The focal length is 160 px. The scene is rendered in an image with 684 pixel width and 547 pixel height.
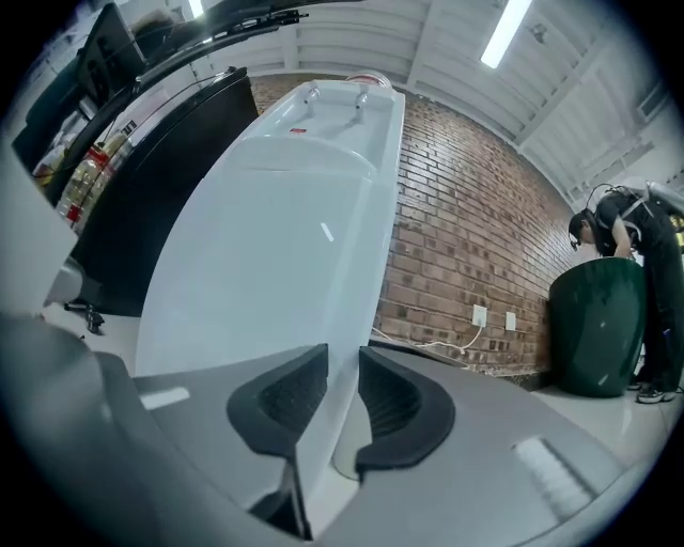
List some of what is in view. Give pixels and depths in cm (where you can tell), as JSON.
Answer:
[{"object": "large green container", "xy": [599, 321]}, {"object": "door", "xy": [267, 288], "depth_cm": 14.4}]

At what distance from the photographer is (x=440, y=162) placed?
770 millimetres

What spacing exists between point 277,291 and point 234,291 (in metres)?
0.048

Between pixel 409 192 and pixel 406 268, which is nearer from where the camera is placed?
pixel 406 268

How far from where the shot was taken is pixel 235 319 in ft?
0.460

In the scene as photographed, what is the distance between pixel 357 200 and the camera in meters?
0.158

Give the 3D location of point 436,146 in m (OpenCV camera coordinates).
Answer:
(0.625, -0.794, 0.813)

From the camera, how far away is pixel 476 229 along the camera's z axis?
668 mm

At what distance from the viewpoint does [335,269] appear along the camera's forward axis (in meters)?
0.144

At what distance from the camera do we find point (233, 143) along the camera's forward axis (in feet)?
0.710

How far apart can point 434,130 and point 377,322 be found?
1370mm

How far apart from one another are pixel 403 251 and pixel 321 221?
1.714 ft

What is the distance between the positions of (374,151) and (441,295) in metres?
0.571

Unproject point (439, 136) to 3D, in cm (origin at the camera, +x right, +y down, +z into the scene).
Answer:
(71.6, -95.6, 86.0)

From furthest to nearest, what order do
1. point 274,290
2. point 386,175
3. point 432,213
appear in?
point 432,213 > point 386,175 > point 274,290

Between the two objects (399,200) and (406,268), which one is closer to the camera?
(406,268)

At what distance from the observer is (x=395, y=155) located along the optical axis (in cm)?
20.8

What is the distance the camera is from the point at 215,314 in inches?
5.55
